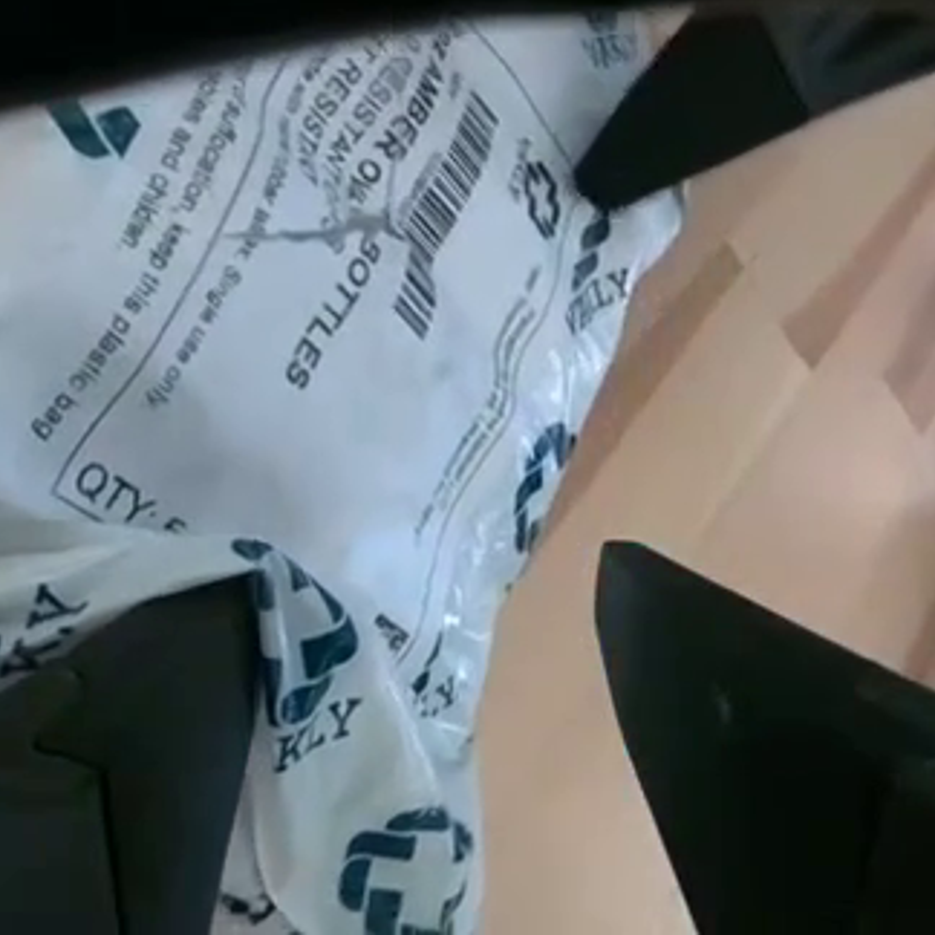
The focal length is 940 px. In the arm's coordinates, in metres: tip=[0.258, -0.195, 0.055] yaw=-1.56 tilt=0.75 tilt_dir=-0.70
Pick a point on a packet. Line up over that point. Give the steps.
Packet: at (347, 676)
Spot straight below the gripper: (374, 589)
Error right in the image ≈ -0.006 m
Error up in the image ≈ -0.010 m
Image right, in the arm's axes = (cos(yaw), sin(yaw)) = (cos(-1.56), sin(-1.56)) = (0.011, -1.000)
Image up, in the arm's axes = (-sin(yaw), cos(yaw)) = (1.000, 0.011)
Move = error right × image right + error up × image up = -0.006 × (0.011, -1.000) + (-0.010) × (1.000, 0.011) = (-0.010, 0.006) m
Goal = tip + move = (0.258, -0.195) + (-0.010, 0.006) = (0.248, -0.189) m
Length of the move = √((-0.010)² + 0.006²) = 0.012 m
Lined up before moving (within 0.02 m)? 0.012 < 0.02, so yes
